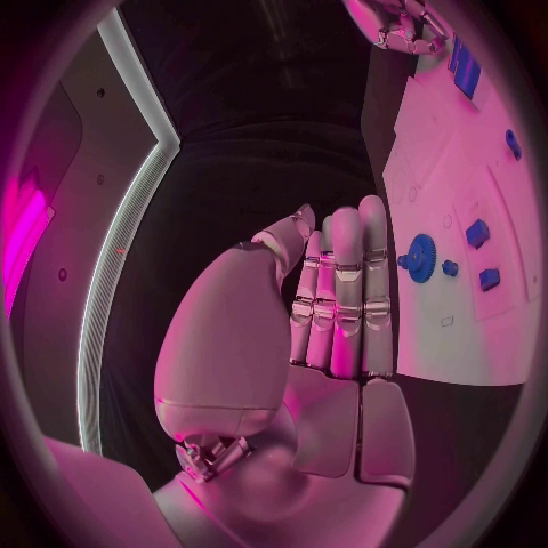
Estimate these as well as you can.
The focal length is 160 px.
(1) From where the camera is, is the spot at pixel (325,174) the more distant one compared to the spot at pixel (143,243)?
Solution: Nope
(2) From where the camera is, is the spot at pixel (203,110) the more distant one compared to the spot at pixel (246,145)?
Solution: Yep
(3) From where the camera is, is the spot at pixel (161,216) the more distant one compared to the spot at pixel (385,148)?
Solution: Yep
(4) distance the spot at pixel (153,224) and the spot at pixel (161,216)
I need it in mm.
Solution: 105 mm
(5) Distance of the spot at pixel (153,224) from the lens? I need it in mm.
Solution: 1026 mm
